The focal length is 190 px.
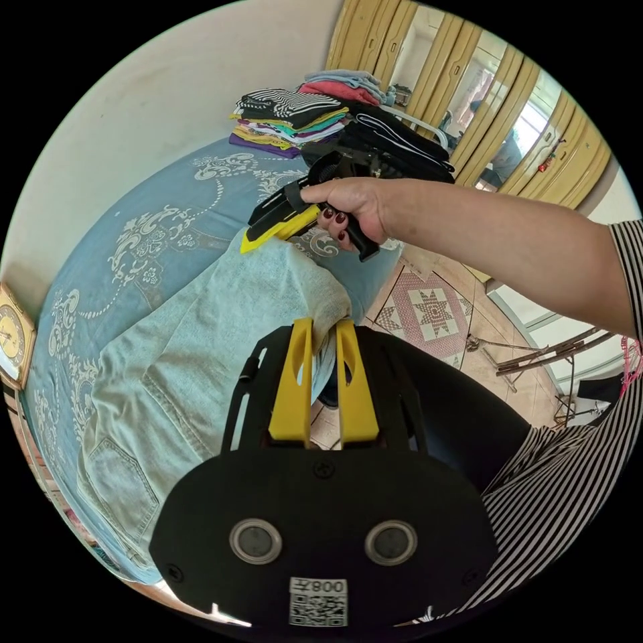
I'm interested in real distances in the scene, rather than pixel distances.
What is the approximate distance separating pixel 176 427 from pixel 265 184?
0.537 meters

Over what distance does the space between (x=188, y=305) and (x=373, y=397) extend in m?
0.293

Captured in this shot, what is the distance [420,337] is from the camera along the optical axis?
85.1 cm

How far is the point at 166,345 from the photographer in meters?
0.222

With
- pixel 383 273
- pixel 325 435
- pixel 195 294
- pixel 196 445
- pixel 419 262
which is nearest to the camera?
pixel 196 445

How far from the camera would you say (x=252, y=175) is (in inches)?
15.56

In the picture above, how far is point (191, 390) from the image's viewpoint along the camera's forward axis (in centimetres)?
20.6

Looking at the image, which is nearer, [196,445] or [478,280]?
[196,445]

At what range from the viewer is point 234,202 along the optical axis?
1.143ft

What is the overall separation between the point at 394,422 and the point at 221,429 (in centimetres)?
22.2

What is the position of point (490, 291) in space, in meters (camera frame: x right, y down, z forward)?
(1.247, -0.277, 1.058)

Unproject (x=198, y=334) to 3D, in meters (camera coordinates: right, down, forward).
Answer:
(-0.177, 0.009, 0.231)

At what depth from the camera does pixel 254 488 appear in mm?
40

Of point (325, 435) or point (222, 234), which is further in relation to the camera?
point (325, 435)

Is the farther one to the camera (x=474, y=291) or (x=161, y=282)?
(x=474, y=291)

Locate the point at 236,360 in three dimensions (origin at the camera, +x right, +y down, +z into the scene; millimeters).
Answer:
(-114, 42, 226)

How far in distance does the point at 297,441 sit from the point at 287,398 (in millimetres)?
19

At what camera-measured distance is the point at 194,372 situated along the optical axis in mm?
215

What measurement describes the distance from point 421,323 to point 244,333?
2.882ft

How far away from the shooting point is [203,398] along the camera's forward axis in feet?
0.672

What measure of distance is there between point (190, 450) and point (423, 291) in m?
1.127

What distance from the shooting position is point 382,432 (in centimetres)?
6.1

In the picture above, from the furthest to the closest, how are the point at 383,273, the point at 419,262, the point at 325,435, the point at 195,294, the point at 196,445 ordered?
the point at 419,262
the point at 325,435
the point at 383,273
the point at 195,294
the point at 196,445
